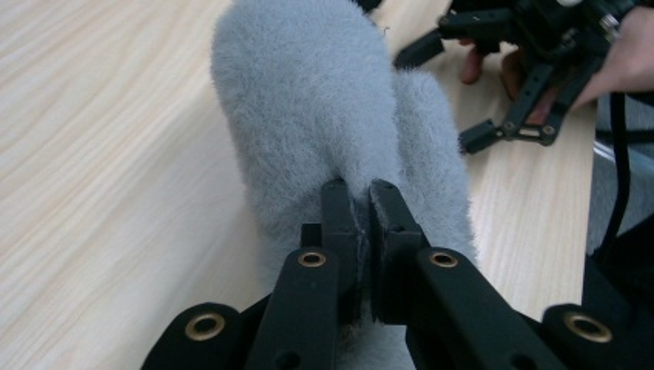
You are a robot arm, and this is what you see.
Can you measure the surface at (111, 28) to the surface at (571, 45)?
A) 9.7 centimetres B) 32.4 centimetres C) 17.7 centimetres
B) 32.4 centimetres
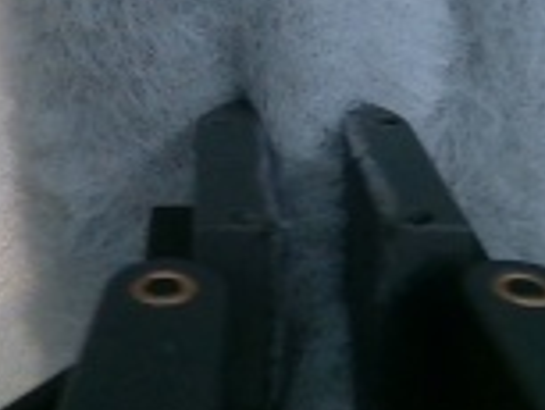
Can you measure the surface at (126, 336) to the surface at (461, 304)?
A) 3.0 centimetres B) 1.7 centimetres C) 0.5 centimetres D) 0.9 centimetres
A) 3.0 centimetres
